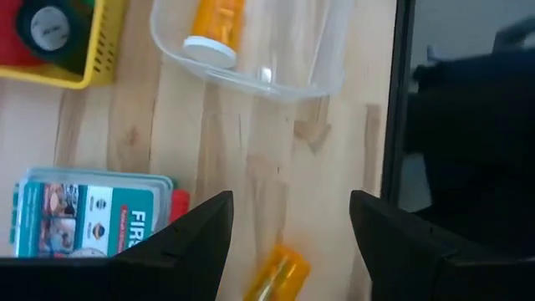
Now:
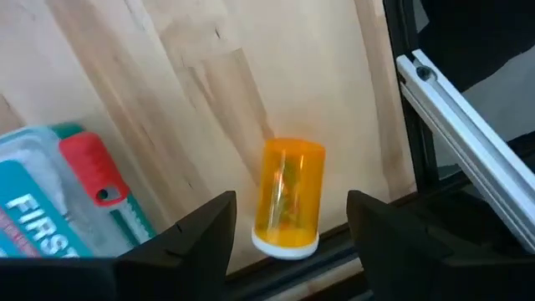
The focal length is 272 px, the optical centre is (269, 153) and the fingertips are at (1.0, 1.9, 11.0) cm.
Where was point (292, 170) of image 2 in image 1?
[285, 272]
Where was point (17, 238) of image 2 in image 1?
[122, 231]
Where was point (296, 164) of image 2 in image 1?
[289, 268]
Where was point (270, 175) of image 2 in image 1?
[269, 266]
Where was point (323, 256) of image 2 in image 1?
out of view
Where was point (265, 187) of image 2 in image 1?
[262, 274]
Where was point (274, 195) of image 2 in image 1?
[265, 283]
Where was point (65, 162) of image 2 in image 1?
[169, 204]
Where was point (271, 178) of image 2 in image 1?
[269, 269]
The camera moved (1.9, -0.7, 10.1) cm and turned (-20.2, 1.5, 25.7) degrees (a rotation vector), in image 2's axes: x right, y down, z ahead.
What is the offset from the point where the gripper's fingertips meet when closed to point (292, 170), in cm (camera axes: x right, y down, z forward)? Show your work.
Same point in image 1: (285, 272)
Lens distortion: small, but there's too little parallax to triangulate reliably
Depth ≈ 17.1 cm
Right of the camera = (x - centre x) × depth / focal length = (292 - 269) × 17.1 / 272 = 1.4 cm
Down from the camera = (y - centre y) × depth / focal length = (170 - 153) × 17.1 / 272 = 1.1 cm
From the fingertips = (right, down, depth) - fingertips = (1.4, 1.1, 17.1) - (1.0, 1.9, 11.0) = (0.4, -0.8, 6.1) cm
Between the fingers? no
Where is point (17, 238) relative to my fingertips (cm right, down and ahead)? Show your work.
Same point in image 1: (122, 231)
Lens distortion: small
Corrected for the turn = (122, 231) rotated by (20.2, -1.5, -25.7) degrees = (149, 190)
Shift in x = 149 - 17 = 132 px
Pixels from centre = 149 - 269 = -120 px
Depth = (focal length × move right - pixels from centre × move ahead) / shift = (272 × 1.9 - (-120) × 10.1) / 132 = (516.8 - (-1212)) / 132 = 1728.8 / 132 = 13.1 cm
Right of the camera ≈ -12.4 cm
Down from the camera ≈ 4.2 cm
From the fingertips = (right, down, depth) - fingertips = (-12.4, 4.2, 13.1) - (1.0, 1.9, 11.0) = (-13.4, 2.3, 2.1) cm
Between the fingers? no
